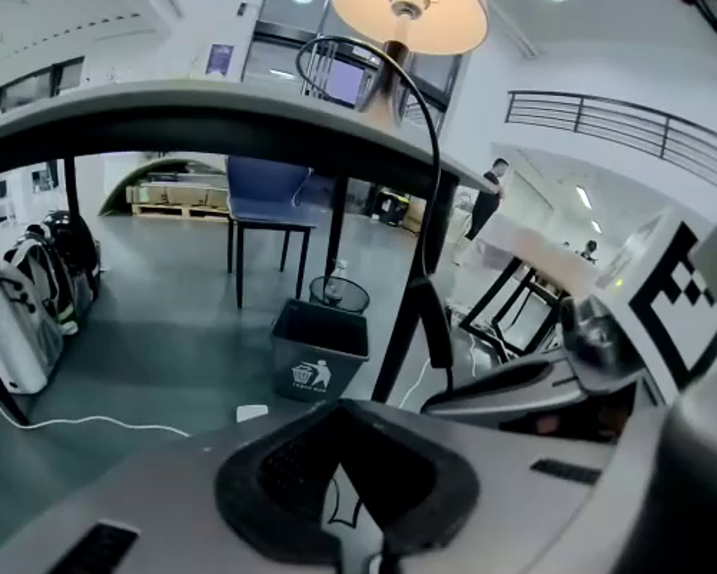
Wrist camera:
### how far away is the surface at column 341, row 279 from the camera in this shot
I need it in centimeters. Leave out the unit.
91.9

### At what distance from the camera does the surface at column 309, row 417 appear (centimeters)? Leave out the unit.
8.4

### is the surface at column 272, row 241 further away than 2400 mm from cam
No.

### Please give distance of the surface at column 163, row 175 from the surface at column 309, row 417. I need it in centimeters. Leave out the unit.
249.9

